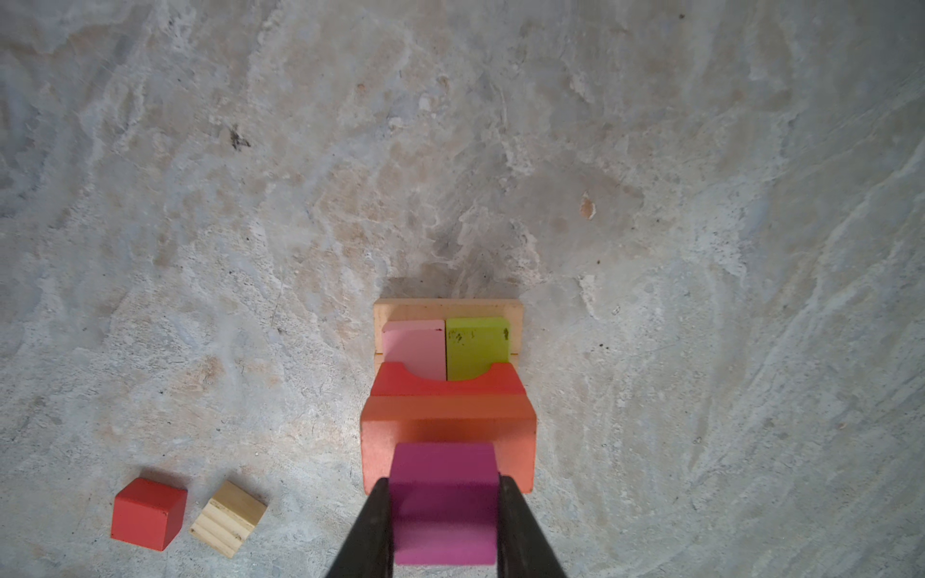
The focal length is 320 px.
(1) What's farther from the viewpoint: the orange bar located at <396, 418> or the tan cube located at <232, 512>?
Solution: The tan cube.
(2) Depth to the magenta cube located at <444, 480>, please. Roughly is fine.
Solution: 86mm.
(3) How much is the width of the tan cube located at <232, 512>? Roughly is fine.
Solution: 29mm.
